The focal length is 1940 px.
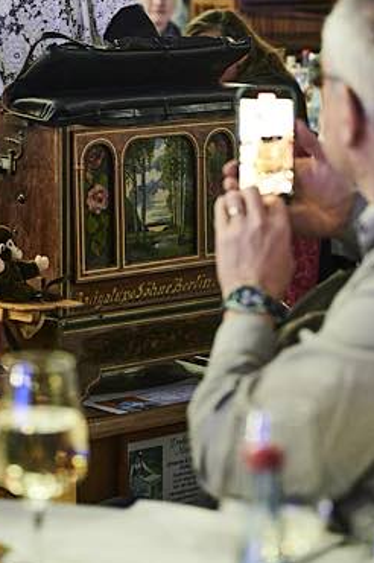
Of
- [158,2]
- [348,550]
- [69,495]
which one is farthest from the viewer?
[158,2]

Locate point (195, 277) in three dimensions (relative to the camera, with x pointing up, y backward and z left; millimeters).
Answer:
(8, -4164, -18)

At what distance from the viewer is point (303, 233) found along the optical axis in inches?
121

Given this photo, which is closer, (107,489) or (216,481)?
(216,481)

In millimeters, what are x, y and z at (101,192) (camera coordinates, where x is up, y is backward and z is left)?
(180, -3917, 174)

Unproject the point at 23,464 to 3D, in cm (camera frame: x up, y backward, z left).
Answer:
(-20, -212, 18)

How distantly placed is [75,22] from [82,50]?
0.78 metres

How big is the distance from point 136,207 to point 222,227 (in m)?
1.28

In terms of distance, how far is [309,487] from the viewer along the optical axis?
2.20m

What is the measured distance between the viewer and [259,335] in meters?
2.58

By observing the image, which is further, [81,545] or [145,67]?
[145,67]

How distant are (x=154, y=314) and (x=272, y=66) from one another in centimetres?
145

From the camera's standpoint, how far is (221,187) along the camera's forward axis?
4139 millimetres

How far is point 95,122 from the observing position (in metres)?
3.88

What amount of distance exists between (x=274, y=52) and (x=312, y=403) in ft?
10.6

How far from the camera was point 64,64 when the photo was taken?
386 centimetres

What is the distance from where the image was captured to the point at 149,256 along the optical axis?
160 inches

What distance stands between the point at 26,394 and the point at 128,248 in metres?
1.87

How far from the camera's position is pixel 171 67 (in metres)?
4.06

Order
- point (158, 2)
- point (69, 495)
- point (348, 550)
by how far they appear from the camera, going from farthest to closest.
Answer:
point (158, 2) → point (69, 495) → point (348, 550)

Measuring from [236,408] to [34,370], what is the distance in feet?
1.26

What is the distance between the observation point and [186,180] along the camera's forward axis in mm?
4090

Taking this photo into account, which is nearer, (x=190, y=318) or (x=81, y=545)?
(x=81, y=545)
